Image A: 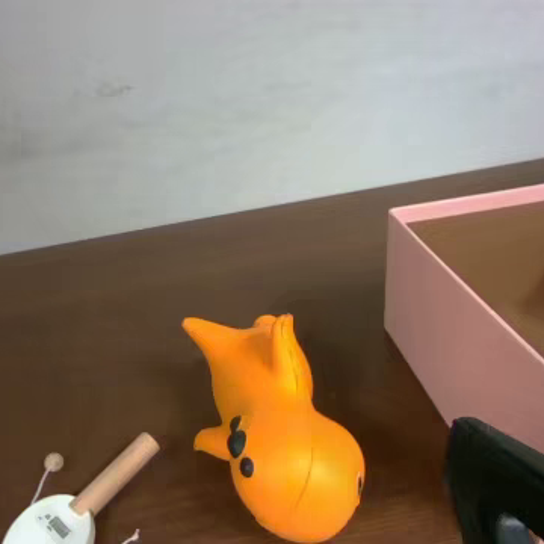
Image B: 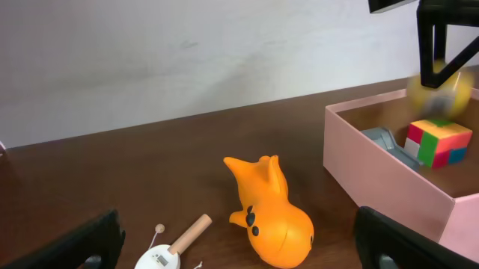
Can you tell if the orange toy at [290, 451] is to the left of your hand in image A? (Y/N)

N

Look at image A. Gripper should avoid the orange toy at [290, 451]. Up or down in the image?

up

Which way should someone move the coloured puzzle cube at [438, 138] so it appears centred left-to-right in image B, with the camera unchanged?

left

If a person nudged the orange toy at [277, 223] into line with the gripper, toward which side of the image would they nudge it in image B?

left

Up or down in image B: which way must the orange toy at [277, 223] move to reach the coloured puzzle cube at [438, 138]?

up

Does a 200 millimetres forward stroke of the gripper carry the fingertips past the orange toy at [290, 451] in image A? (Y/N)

Y

